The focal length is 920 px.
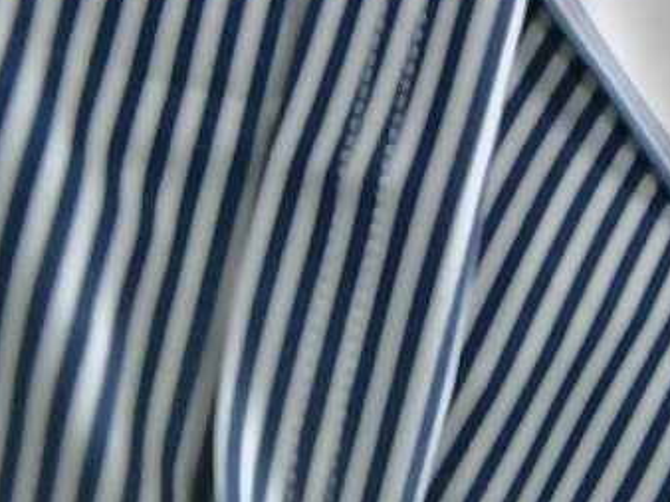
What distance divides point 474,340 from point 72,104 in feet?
0.24

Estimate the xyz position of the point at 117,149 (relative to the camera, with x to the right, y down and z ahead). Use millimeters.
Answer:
(-34, -16, 147)

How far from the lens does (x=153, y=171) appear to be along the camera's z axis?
14.8 cm

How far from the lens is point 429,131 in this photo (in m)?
0.14

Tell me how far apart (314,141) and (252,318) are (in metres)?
0.03

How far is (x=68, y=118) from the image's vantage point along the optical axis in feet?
0.48

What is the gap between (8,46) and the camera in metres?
0.14

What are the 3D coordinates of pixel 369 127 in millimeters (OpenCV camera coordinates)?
(5, -19, 144)

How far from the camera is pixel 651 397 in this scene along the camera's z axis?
155 mm

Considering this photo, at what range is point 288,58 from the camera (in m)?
0.15

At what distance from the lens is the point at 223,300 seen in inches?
5.80

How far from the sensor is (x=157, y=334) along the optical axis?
0.15m

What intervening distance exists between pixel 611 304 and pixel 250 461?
6.7 cm

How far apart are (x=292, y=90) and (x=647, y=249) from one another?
2.69 inches

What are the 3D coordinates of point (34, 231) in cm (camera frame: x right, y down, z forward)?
(-4.5, -0.3, 14.3)

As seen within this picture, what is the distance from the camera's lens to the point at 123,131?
0.15 m

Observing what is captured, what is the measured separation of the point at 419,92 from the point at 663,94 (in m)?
0.05
